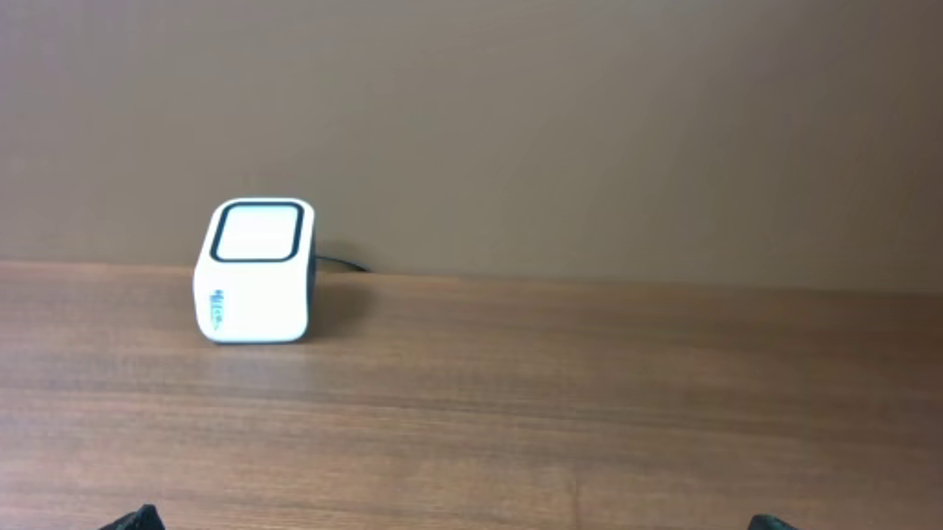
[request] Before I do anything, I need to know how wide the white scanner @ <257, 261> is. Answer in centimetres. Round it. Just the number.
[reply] 9
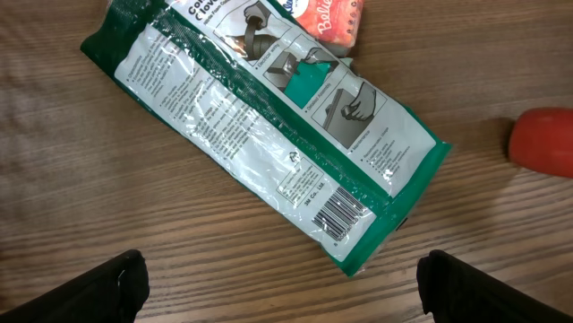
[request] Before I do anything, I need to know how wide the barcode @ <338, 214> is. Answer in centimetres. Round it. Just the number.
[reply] 3
